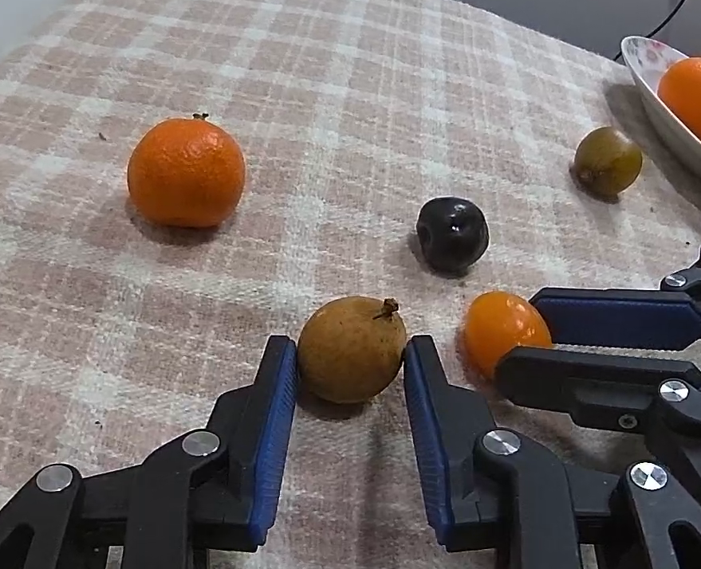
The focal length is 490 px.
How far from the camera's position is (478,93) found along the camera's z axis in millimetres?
237

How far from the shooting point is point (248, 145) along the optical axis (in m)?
0.178

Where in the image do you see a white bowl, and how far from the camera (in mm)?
(695, 151), 222 mm

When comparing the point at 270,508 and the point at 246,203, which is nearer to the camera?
the point at 270,508

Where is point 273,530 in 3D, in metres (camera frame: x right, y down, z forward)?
(-0.018, 0.059, 0.106)

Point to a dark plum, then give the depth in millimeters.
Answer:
(450, 233), 155 millimeters

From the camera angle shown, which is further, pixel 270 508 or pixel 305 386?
pixel 305 386

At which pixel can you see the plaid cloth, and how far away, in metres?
[280, 53], 0.219 metres

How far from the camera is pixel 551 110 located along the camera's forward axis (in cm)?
24.6

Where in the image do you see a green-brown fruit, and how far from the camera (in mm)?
(608, 159), 199 mm

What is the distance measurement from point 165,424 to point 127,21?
20.9cm

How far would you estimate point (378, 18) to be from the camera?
262 mm

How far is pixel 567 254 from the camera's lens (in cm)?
18.5

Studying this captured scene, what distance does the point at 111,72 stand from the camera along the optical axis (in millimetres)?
186

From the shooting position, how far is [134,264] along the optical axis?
5.41 inches

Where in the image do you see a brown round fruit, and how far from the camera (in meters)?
(352,347), 0.114 meters

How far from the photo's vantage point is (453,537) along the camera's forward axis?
0.233 ft

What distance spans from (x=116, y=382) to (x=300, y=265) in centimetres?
6.6

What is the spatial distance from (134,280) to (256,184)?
57 millimetres

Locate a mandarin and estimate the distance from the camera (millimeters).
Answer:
(185,170), 131 millimeters

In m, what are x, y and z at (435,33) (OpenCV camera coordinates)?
(0.052, -0.151, 0.266)

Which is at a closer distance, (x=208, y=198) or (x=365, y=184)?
(x=208, y=198)
